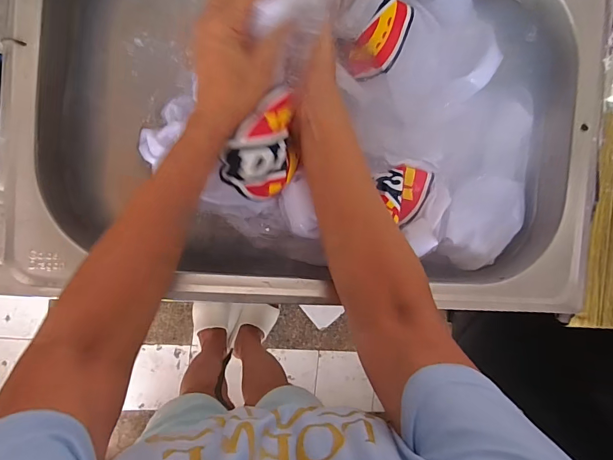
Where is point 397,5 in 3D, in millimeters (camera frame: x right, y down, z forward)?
(100, -247, 433)

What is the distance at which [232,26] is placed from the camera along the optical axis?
31.2 cm

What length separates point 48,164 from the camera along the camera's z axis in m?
0.37

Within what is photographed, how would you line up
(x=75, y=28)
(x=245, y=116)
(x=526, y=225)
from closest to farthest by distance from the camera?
(x=245, y=116) → (x=75, y=28) → (x=526, y=225)

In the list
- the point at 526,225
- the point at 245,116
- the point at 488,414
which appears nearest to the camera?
the point at 488,414

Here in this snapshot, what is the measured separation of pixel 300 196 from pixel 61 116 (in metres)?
0.25

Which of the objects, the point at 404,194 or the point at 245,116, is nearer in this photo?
the point at 245,116

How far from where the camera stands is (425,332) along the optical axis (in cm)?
32.9

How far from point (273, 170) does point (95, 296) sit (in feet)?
0.59

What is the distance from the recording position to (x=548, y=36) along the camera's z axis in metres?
0.46

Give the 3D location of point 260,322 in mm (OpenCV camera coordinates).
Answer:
(-138, 275, 1167)

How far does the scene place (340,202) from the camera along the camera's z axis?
35.8 centimetres

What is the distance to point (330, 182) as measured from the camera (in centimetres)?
36.4

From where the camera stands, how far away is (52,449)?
206 millimetres

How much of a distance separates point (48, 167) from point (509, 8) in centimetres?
54.5

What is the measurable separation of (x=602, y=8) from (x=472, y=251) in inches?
11.75

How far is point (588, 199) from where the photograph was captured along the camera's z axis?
45.0cm

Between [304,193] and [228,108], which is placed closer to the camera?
[228,108]

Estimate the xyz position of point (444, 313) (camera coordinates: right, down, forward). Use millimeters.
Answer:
(442, 268, 1280)

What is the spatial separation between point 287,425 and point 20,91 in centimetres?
35.6

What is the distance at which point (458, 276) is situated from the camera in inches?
18.78

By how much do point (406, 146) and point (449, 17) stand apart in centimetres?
15.6

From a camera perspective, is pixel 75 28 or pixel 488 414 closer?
pixel 488 414
